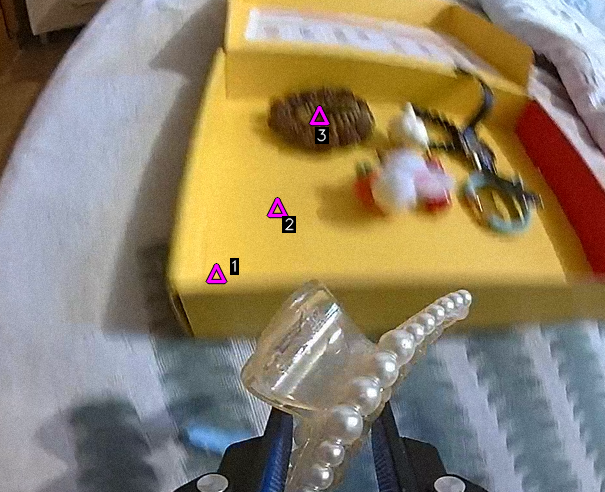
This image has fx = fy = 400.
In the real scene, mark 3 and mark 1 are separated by 7 inches, point to point.
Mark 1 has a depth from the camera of 10 inches.
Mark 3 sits 13 inches from the camera.
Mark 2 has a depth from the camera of 11 inches.
